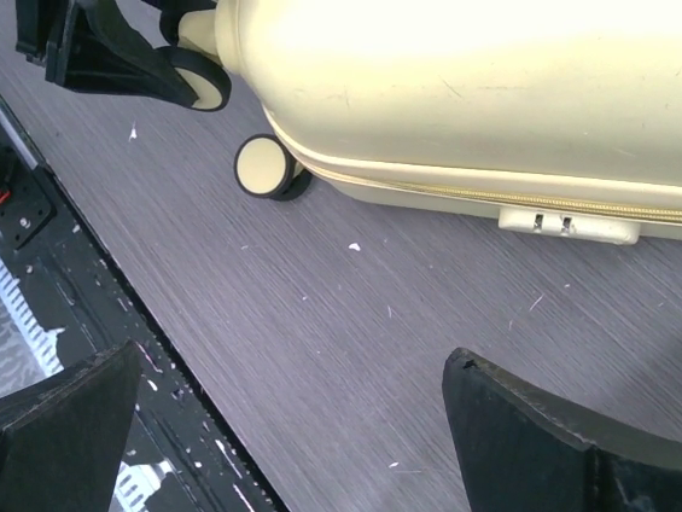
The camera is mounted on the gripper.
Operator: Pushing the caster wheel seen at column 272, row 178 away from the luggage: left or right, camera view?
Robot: Left
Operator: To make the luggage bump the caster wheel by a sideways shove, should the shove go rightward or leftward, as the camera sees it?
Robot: Leftward
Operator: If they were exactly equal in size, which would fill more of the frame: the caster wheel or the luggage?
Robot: The luggage
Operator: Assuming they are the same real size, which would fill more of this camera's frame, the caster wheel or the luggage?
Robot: The luggage
